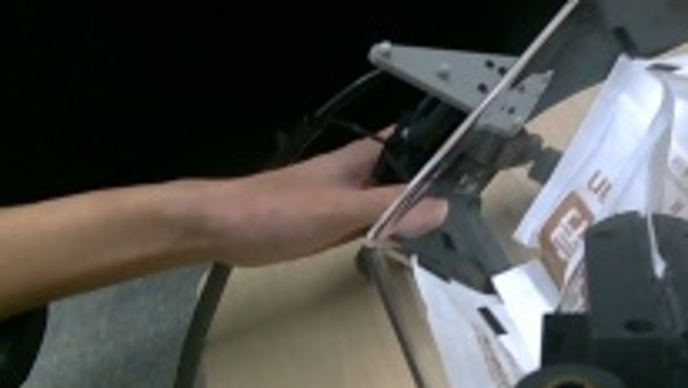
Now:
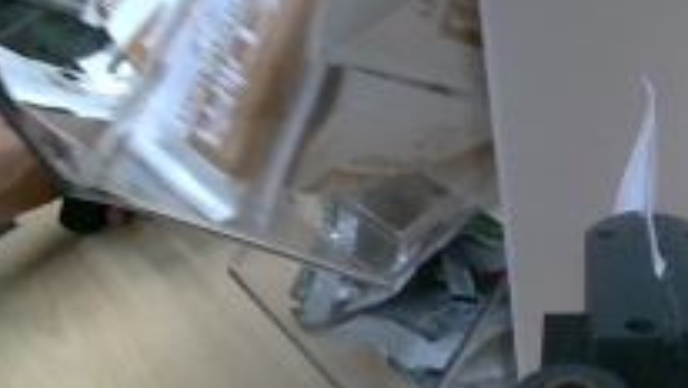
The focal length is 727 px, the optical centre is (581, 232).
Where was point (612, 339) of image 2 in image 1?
on the gripper
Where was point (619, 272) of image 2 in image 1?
on the gripper
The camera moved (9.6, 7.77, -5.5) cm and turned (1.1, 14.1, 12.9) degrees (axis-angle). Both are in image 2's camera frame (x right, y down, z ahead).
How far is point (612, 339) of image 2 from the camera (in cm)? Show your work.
In image 1: it moves with the camera, so can't triangulate
Depth by eye ≈ 8.3 cm
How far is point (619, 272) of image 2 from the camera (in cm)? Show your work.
In image 1: it moves with the camera, so can't triangulate
Depth by eye ≈ 9.8 cm
